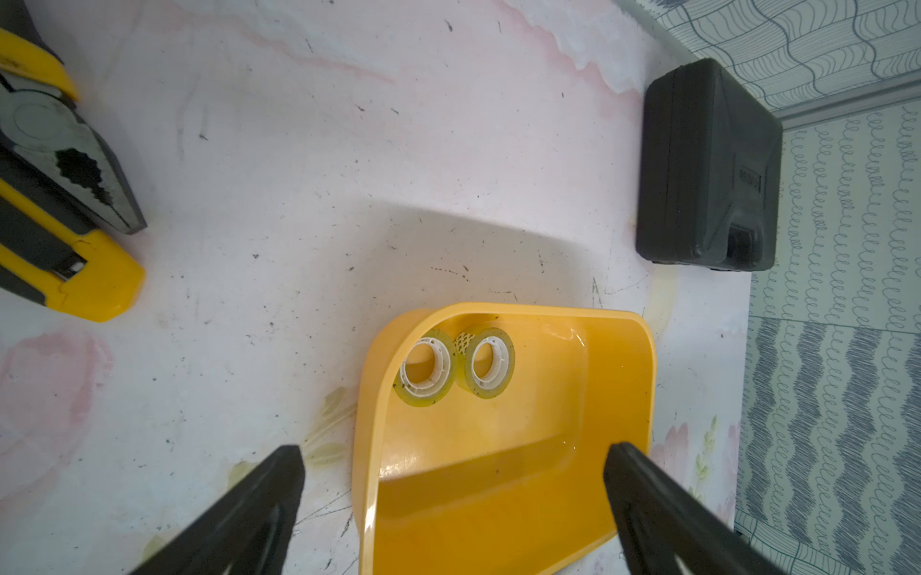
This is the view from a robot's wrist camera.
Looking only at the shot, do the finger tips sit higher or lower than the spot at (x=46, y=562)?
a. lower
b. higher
b.
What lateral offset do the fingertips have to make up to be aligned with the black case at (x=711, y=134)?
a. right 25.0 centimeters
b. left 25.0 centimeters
a.
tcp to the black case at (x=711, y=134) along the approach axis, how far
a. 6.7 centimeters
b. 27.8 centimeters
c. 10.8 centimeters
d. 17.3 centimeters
b.
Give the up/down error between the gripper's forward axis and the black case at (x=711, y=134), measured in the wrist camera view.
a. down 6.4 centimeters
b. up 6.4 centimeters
b.
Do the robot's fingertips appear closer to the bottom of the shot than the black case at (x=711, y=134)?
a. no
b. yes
b.
